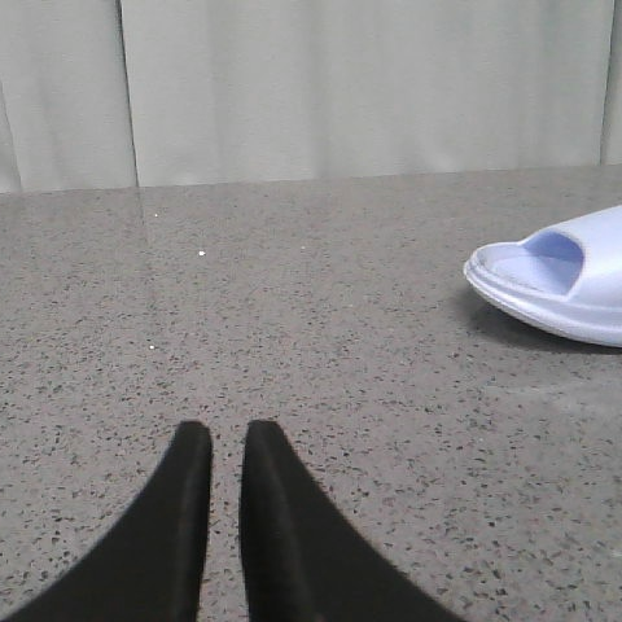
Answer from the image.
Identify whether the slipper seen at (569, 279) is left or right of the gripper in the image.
right
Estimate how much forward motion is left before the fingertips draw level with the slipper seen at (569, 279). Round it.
~20 centimetres
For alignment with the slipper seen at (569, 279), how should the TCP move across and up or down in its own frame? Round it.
right by 17 centimetres, then down by 4 centimetres
